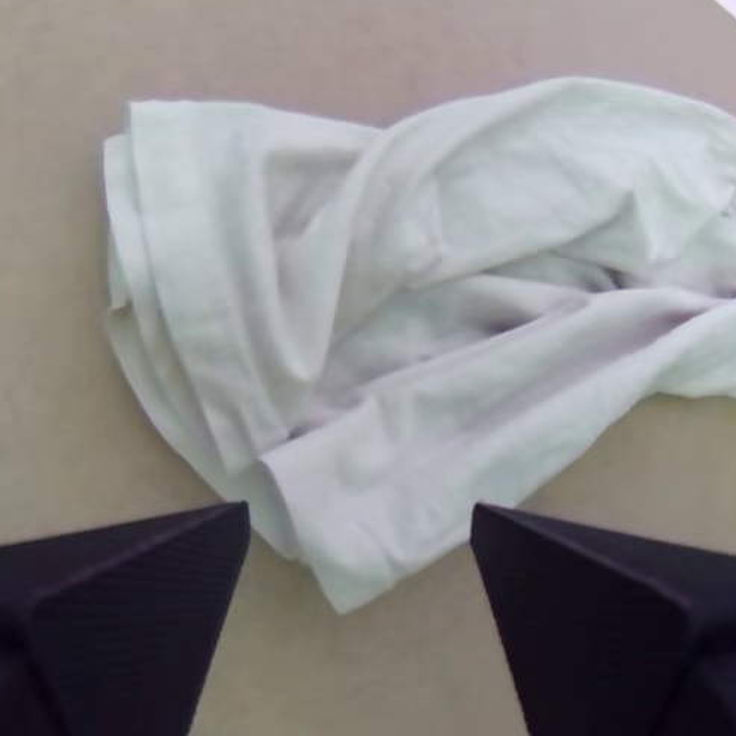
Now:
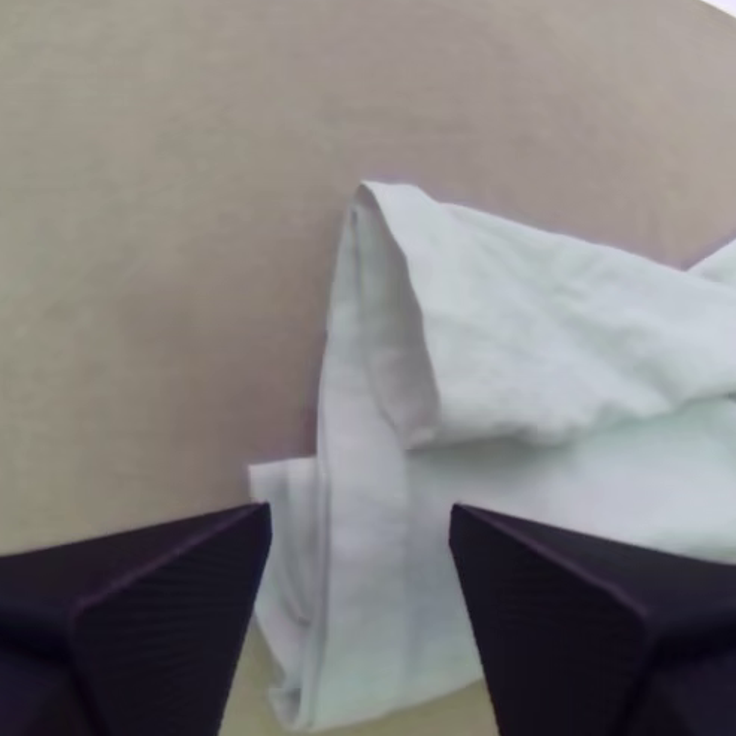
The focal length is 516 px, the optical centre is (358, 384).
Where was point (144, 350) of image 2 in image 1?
[87, 19]
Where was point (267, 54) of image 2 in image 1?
out of view
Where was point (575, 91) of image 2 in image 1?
out of view
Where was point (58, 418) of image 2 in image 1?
[8, 56]
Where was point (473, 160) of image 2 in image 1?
out of view
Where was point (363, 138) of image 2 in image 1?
out of view
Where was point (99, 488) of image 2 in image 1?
[17, 102]
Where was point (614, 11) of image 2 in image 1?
out of view
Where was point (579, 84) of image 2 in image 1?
out of view
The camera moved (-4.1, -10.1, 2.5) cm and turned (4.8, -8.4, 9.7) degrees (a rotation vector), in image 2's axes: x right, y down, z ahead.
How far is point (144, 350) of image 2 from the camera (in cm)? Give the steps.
Match in image 1: (87, 19)
Lens distortion: too large to triangulate
Estimated depth ≈ 14.3 cm
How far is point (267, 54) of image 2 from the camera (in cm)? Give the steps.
Match in image 1: out of view, so can't triangulate
Estimated depth ≈ 15.9 cm
